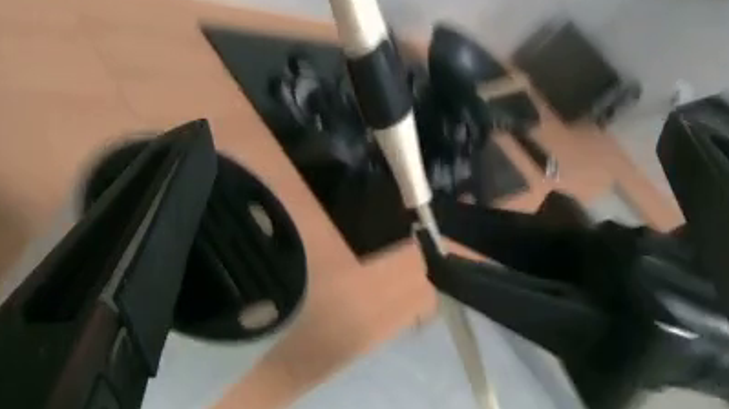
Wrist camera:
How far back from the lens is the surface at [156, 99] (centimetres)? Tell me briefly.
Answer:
About 69.2 cm.
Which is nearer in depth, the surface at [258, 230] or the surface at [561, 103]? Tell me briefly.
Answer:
Looks like the surface at [258, 230].
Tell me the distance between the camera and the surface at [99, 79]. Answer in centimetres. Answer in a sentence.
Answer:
It's roughly 65.6 cm from the lens.
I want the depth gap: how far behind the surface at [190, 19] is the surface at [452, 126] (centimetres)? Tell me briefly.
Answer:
Close to 20.2 cm.
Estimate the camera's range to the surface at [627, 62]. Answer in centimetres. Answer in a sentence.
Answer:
Its depth is about 202.9 cm.
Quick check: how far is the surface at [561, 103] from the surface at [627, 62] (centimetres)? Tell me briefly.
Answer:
roughly 41.4 cm
